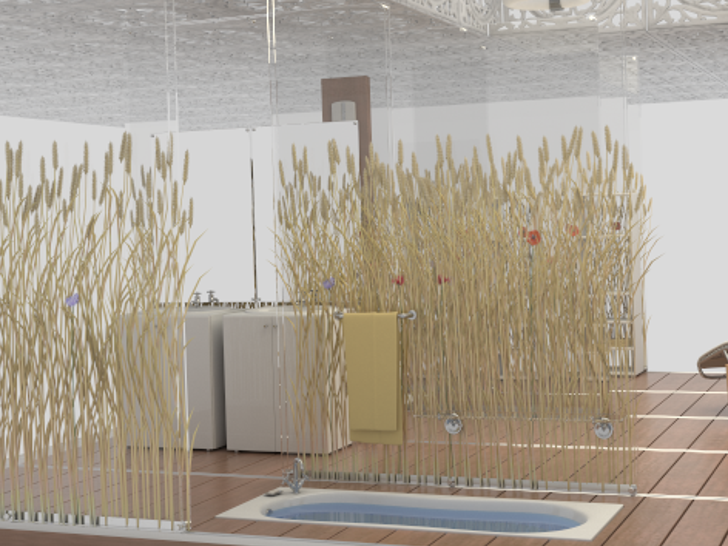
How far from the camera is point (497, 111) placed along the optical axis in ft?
21.5

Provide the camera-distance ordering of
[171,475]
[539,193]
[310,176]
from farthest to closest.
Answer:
1. [310,176]
2. [539,193]
3. [171,475]

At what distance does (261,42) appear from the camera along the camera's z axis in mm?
8365

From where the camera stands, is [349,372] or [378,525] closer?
[378,525]

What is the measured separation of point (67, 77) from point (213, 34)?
2613mm

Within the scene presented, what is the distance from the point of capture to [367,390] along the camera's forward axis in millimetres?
6772

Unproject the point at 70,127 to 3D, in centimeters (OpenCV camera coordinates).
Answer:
(-130, -64, 597)

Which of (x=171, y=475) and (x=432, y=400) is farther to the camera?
(x=432, y=400)

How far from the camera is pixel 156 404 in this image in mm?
5875

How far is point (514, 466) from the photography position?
21.7ft

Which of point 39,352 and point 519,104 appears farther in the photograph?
point 519,104

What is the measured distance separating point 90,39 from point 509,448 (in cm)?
274

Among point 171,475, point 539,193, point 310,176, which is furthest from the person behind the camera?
point 310,176

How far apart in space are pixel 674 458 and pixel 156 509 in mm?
2931

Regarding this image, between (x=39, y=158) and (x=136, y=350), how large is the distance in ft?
3.20

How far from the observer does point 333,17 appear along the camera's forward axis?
6.84m

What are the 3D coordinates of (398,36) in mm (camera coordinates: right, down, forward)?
(170, -1167, 6717)

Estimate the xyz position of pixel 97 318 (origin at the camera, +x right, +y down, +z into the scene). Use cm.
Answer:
(-117, 20, 596)

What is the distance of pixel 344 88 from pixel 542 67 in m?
1.01

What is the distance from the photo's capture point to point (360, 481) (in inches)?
273

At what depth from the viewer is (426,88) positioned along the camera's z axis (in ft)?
21.9

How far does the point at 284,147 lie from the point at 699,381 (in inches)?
195

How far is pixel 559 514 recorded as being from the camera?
6240 millimetres
